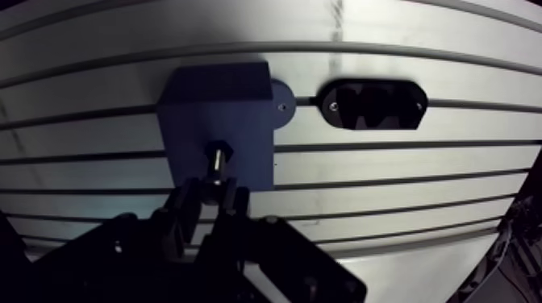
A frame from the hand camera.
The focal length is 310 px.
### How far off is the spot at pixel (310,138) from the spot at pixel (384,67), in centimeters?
9.5 centimeters

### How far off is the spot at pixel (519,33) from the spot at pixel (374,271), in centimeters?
37.5 centimeters

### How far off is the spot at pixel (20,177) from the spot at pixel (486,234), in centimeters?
69.0 centimeters

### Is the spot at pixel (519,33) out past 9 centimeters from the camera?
yes

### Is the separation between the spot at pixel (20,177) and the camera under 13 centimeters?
no

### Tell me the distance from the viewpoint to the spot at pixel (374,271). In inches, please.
Around 16.7 inches.

